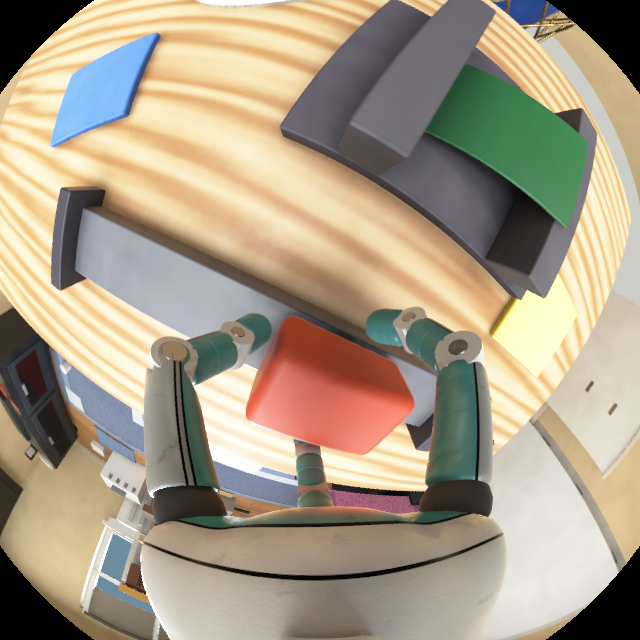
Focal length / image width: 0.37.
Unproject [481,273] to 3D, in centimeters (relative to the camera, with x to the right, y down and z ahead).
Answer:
(14.2, -4.1, 17.1)

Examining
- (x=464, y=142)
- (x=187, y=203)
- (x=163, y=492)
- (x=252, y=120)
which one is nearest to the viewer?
(x=163, y=492)

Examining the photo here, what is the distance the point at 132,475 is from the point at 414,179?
10.010ft

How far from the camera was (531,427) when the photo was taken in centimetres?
146.8

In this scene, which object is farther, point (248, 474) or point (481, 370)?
point (248, 474)

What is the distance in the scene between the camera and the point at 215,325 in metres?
0.16

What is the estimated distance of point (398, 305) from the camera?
182 millimetres

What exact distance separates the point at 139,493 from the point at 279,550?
117.05 inches

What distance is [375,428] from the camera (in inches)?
5.00

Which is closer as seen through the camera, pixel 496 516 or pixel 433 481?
pixel 433 481

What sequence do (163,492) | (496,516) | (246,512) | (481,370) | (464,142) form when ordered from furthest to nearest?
1. (246,512)
2. (496,516)
3. (464,142)
4. (481,370)
5. (163,492)

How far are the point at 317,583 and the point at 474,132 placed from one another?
0.19m

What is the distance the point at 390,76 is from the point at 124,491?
3.13 metres

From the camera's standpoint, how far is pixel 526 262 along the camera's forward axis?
10.5 centimetres

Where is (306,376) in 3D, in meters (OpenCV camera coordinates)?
(-0.006, 0.027, 0.109)

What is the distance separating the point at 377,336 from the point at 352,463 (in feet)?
0.79

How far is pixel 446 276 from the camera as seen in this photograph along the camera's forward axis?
0.565 ft

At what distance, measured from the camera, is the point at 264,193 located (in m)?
0.14

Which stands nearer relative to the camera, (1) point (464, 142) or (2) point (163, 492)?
(2) point (163, 492)

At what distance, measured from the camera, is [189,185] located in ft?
0.45

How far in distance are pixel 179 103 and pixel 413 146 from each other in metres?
0.18

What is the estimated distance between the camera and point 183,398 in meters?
0.06

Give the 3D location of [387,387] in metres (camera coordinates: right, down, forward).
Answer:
(0.037, 0.037, 0.122)
